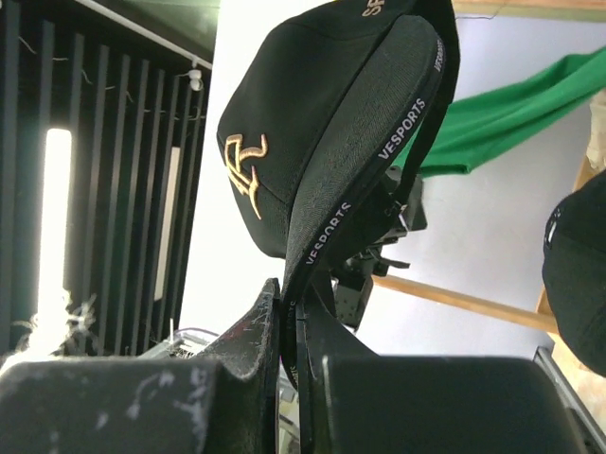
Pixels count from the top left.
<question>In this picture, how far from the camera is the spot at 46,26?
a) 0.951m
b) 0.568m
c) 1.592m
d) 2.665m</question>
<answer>c</answer>
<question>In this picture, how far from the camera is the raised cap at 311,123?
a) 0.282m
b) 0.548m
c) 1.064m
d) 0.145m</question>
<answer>d</answer>
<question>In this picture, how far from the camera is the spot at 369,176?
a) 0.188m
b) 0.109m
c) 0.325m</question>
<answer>b</answer>
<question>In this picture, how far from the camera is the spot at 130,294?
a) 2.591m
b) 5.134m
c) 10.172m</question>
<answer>a</answer>
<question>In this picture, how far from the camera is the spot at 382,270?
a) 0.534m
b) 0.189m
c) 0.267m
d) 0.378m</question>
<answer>a</answer>
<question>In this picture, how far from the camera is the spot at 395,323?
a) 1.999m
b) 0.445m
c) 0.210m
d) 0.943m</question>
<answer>d</answer>
